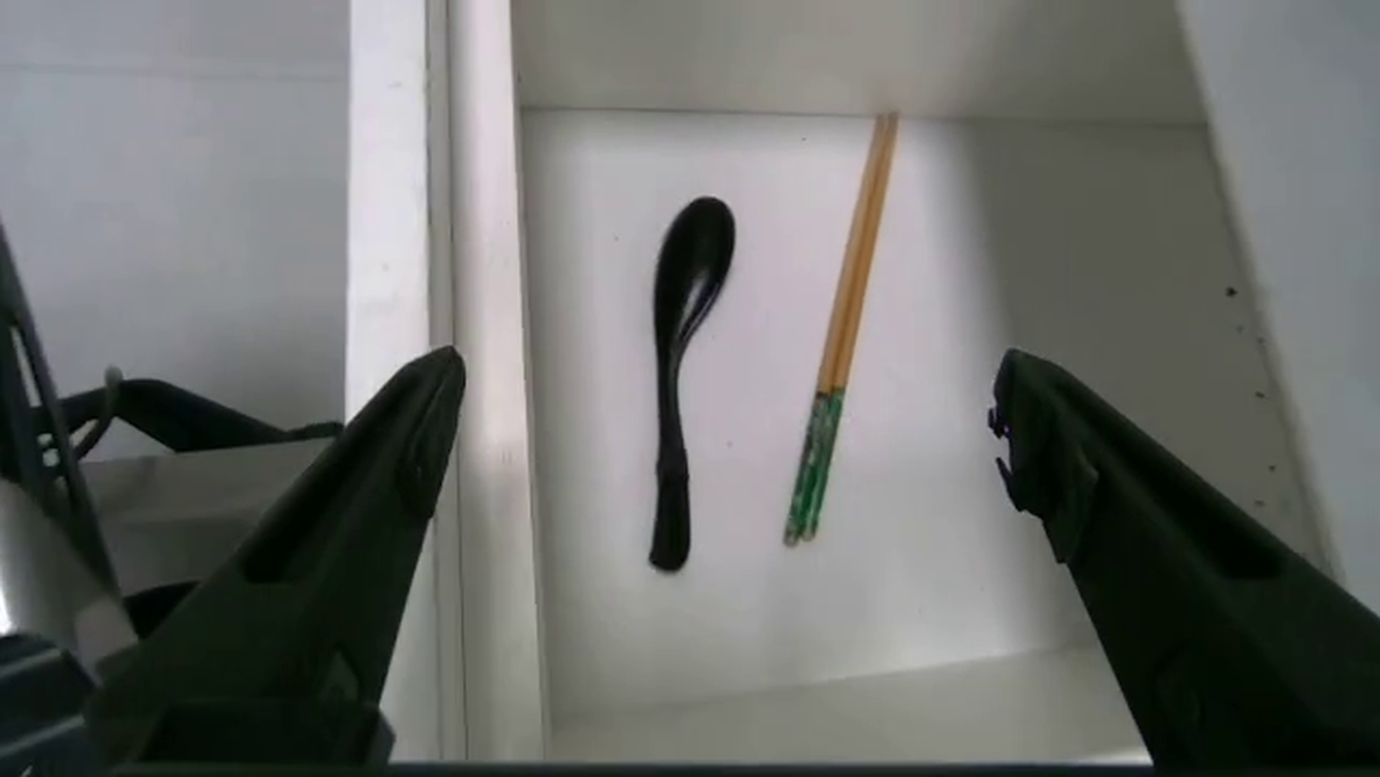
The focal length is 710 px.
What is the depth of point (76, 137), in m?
0.70
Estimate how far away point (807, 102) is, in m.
0.34
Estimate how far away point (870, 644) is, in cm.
30.1
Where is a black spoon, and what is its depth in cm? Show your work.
Pixel: (697, 247)
Edge pixels: (651, 560), (704, 197)
Size in the image = sqrt((704 - 651)**2 + (560 - 197)**2) = 367 px
Actual size ~ 16.0 cm
Depth = focal length * actual size / size in the image = 710 * 16.0 / 367 = 31.0 cm
